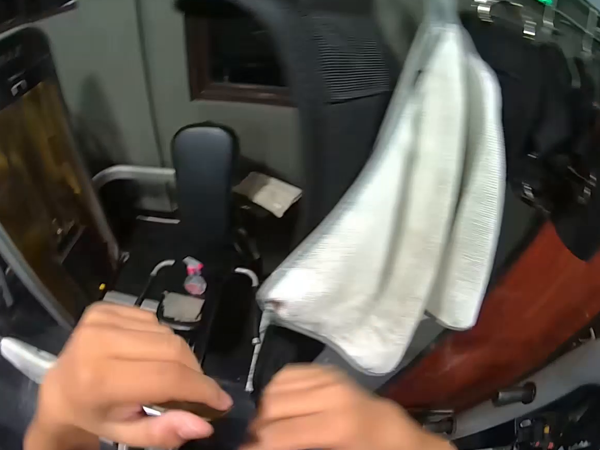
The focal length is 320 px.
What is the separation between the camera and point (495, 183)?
21.9 cm

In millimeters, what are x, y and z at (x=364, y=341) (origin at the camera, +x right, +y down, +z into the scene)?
(67, 116, 303)

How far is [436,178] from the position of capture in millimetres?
228

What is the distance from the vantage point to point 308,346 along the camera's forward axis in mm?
338

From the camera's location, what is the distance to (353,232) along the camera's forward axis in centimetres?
23.2

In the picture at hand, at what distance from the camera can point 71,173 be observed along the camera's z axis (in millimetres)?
1230

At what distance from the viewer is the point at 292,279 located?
232mm

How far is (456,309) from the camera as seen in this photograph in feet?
0.98

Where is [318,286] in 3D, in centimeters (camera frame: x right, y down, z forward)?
(1.5, 4.7, 24.2)

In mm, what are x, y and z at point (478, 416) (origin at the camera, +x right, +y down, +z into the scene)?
(789, 785, 1007)

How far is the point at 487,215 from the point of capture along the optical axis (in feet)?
0.77

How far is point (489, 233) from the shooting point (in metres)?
0.24

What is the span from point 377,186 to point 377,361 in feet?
0.64
